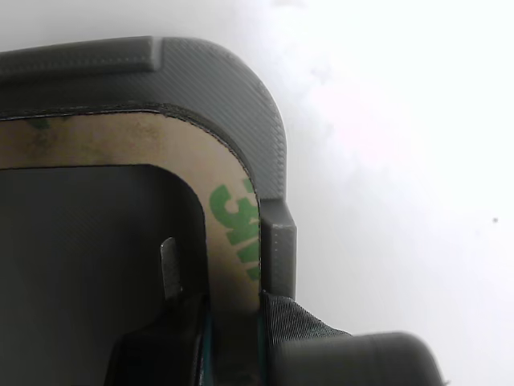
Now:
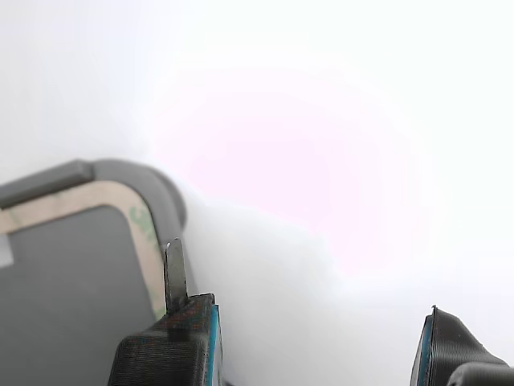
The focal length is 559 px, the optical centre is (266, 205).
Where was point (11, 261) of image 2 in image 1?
out of view
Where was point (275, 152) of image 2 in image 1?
[415, 84]
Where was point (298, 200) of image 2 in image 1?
[424, 157]
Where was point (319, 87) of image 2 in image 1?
[488, 19]
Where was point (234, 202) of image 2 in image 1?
[340, 136]
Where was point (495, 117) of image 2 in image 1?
out of view
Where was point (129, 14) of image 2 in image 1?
out of view
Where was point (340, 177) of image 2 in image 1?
[482, 142]
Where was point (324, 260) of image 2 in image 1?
[429, 241]
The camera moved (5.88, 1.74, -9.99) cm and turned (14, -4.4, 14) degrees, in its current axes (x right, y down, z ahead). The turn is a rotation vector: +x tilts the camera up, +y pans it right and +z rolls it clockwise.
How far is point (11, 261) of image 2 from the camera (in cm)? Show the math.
Match in image 1: out of view, so can't triangulate
Depth ≈ 24.9 cm
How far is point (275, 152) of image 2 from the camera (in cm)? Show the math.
Match in image 1: (415, 84)
Lens distortion: too large to triangulate
Depth ≈ 29.8 cm
